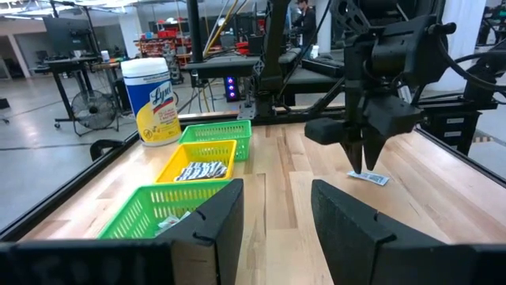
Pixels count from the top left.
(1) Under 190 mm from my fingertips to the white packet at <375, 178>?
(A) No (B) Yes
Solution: A
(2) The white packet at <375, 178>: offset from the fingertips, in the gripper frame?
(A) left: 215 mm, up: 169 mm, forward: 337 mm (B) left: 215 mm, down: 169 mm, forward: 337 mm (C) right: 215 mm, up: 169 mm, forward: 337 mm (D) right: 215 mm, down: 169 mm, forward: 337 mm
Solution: D
